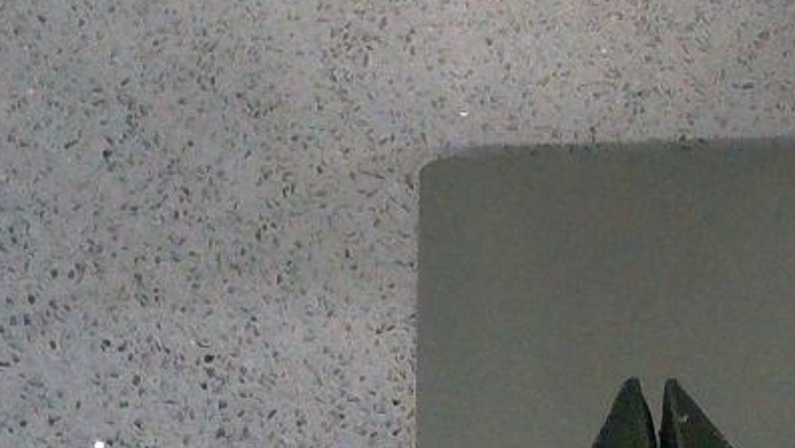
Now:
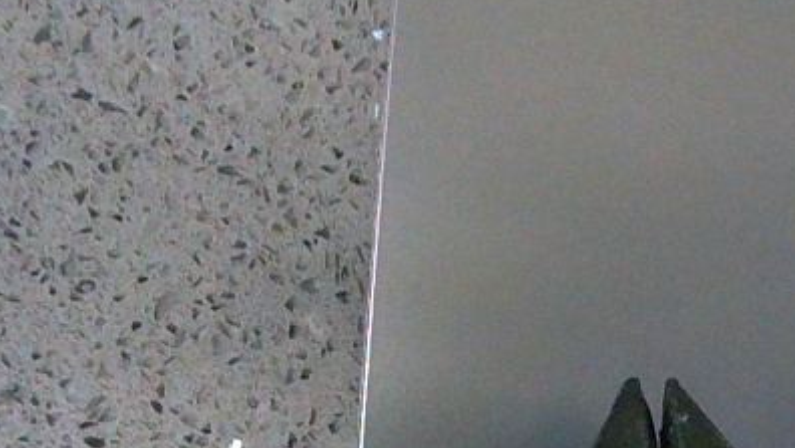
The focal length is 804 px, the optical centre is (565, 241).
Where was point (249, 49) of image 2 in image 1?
[342, 418]
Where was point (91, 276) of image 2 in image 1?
out of view
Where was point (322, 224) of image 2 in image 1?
out of view
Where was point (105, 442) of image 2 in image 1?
out of view
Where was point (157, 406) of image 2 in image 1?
out of view
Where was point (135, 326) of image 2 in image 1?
out of view
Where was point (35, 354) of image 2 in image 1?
out of view
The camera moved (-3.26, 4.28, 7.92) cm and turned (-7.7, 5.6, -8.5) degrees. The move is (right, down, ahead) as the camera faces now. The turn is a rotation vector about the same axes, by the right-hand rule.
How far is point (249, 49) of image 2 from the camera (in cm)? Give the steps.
Match in image 1: (342, 418)
Lens distortion: small
Without the rotation = (342, 418) rotated by (7.7, -5.6, 8.5) degrees = (243, 271)
Shift in y = 271 - 49 = 222 px
Pixels from centre = 271 - 241 = 30 px
Depth = (focal length * move down - pixels from centre * move ahead) / shift = (804 * 4.28 - 30 * 7.92) / 222 = (3441.12 - 237.6) / 222 = 3203.52 / 222 = 14.4 cm
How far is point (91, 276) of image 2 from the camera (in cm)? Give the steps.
Match in image 1: out of view, so can't triangulate
Depth by eye ~ 13.3 cm
